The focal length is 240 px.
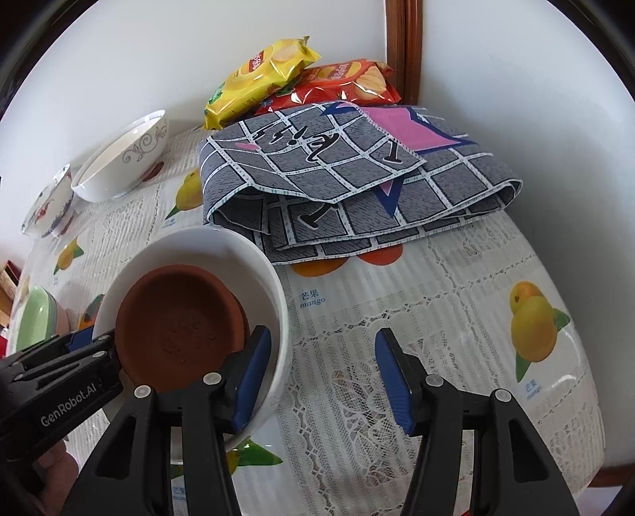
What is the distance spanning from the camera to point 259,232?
16.4cm

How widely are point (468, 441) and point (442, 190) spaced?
0.177 meters

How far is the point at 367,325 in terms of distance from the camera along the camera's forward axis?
0.147m

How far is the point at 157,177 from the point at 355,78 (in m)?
0.295

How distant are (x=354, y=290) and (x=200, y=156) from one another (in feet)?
0.603

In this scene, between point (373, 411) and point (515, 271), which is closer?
point (373, 411)

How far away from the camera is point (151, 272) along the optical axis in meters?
0.108

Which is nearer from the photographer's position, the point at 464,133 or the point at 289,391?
the point at 289,391

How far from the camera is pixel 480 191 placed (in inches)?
5.84

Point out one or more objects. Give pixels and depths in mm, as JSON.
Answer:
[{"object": "brown clay dishes", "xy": [183, 325], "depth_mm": 112}, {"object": "tabletop", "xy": [436, 301], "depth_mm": 150}]

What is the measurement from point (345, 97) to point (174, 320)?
29.7 cm

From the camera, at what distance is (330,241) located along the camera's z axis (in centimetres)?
15.9

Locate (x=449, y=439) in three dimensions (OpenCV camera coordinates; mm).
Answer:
(34, 45, 48)

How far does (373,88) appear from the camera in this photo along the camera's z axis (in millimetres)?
229

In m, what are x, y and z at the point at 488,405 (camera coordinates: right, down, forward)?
(0.058, 0.047, 0.061)

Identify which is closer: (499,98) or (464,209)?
(464,209)

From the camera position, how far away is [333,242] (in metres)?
0.166

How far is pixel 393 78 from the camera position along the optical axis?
0.373m
